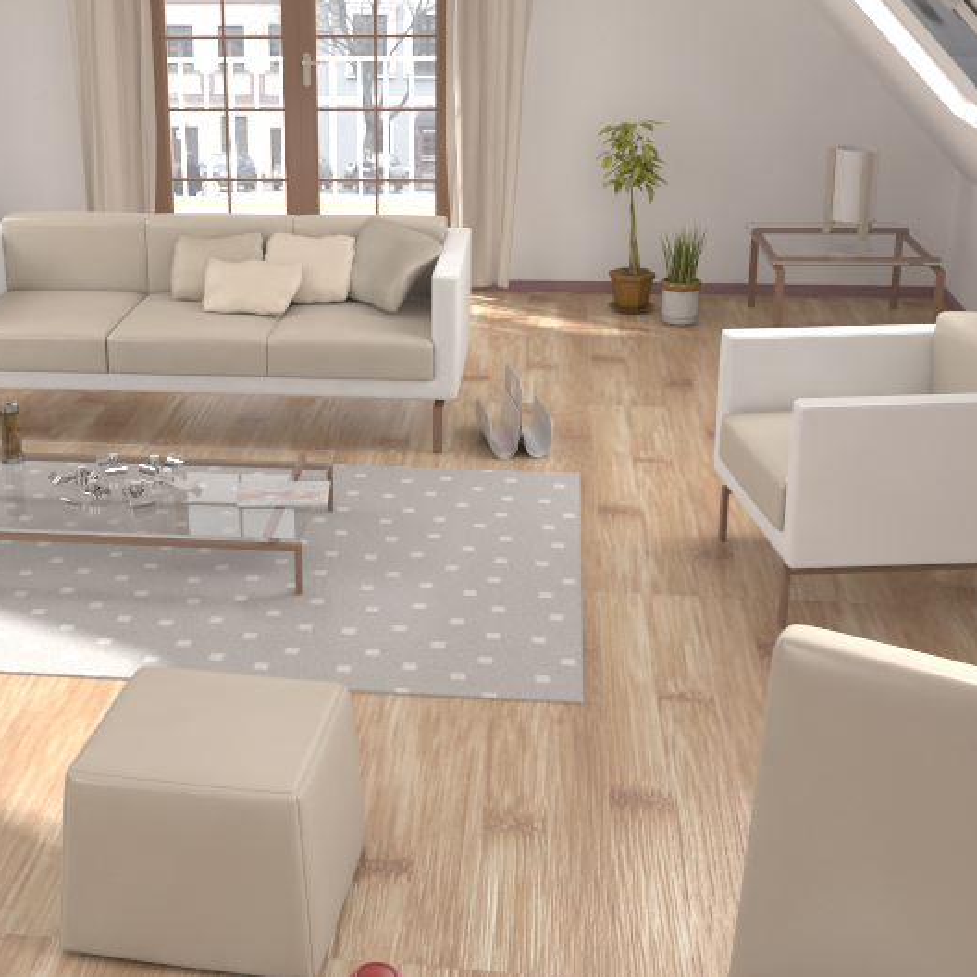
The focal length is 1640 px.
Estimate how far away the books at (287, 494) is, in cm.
482.8
